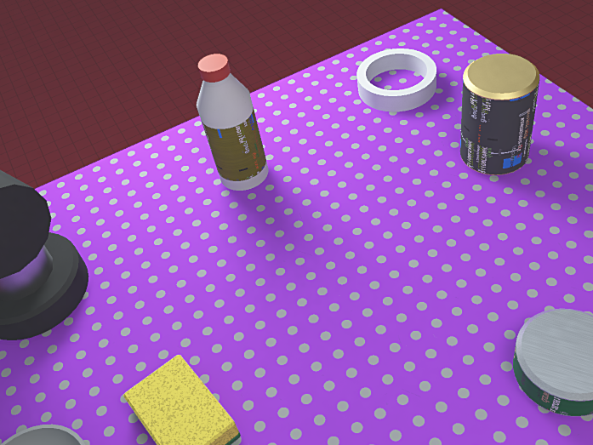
nearer the camera, the can at (498, 113) or the surface at (57, 427): The surface at (57, 427).
depth diff the bottle at (230, 126) - the surface at (166, 431): 5.8 inches.
the surface at (390, 96) depth estimate: 31.6 inches.
the surface at (590, 103) distance from viewpoint: 75.1 inches.
